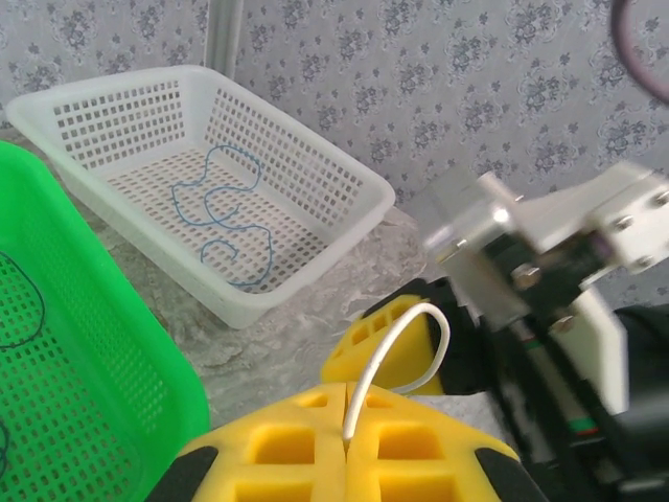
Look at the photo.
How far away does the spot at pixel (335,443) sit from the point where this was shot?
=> The camera is 6.4 centimetres from the spot at pixel (335,443).
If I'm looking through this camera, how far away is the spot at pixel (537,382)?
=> The spot at pixel (537,382) sits about 13.7 centimetres away.
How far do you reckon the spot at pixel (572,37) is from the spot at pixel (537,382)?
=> My estimate is 51.3 centimetres.
